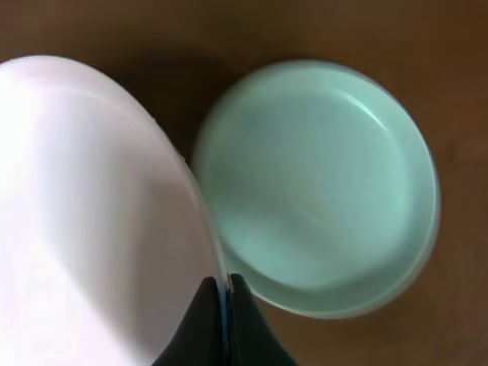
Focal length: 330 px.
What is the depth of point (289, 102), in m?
0.260
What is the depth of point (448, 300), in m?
0.259
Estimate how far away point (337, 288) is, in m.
0.246
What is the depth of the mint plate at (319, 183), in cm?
24.6
